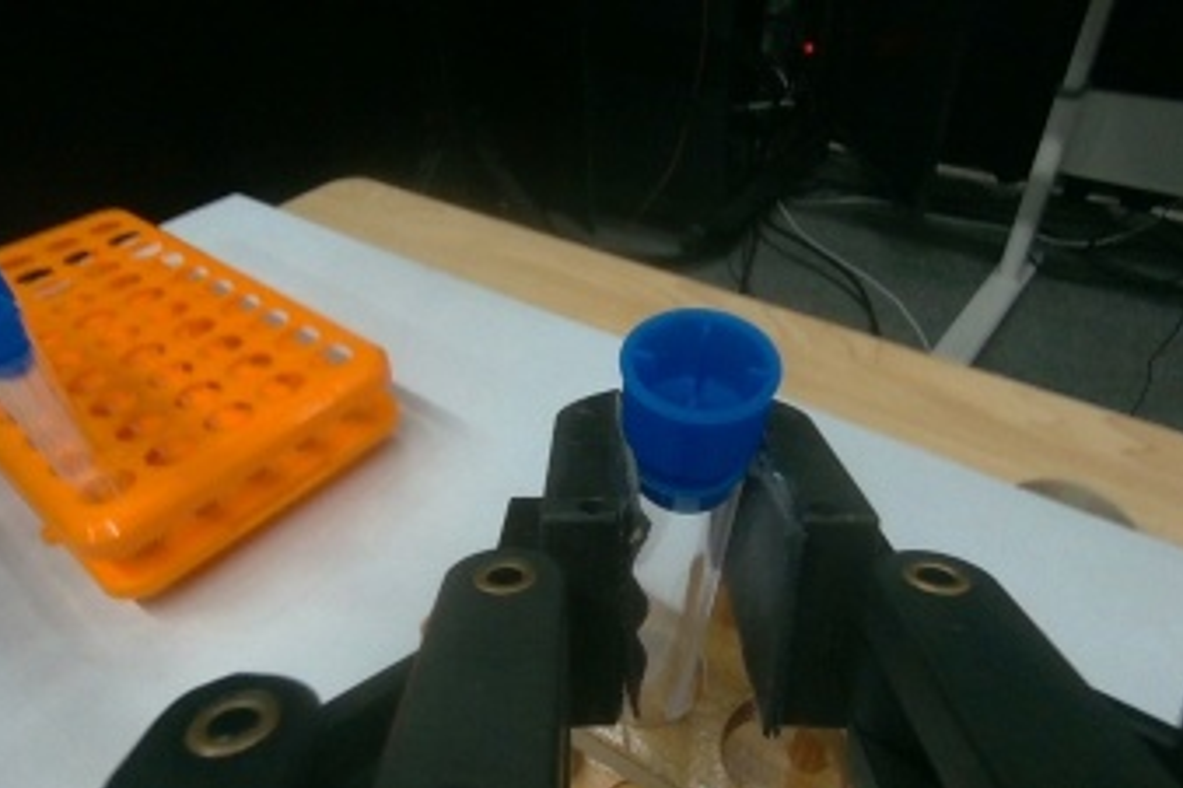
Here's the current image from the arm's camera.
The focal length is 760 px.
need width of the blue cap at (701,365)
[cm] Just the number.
1.4
